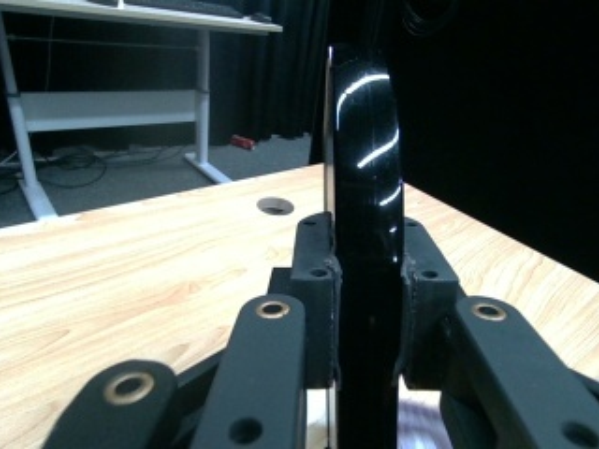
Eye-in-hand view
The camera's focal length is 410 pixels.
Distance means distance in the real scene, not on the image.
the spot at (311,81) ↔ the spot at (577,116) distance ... 199.8 cm
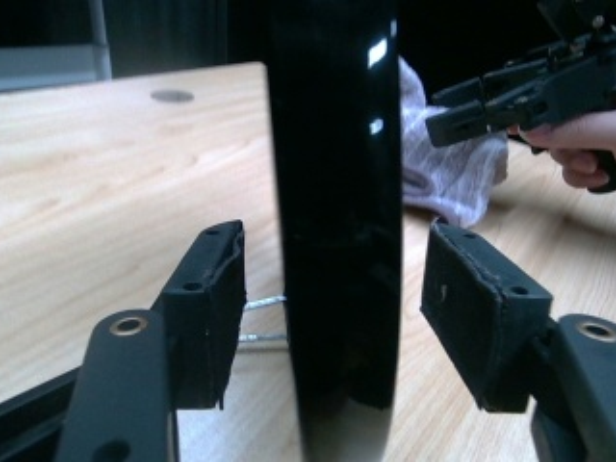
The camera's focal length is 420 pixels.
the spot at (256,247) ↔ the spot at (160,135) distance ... 19.0 cm
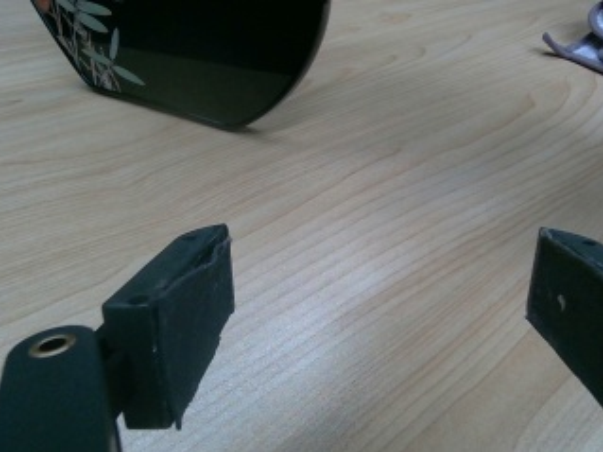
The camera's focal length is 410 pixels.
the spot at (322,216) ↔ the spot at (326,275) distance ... 3.5 cm
